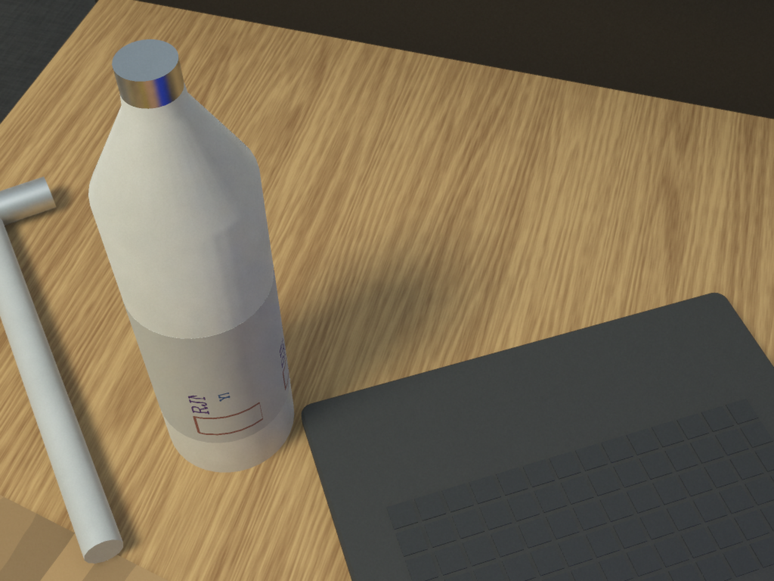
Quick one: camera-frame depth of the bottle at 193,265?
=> About 0.497 meters.
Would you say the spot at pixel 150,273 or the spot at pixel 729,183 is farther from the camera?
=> The spot at pixel 729,183.
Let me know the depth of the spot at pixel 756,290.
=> About 0.761 meters.
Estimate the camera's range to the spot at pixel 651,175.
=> About 0.839 meters.
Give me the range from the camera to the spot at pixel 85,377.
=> About 0.714 meters.
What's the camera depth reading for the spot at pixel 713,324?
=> About 0.727 meters.
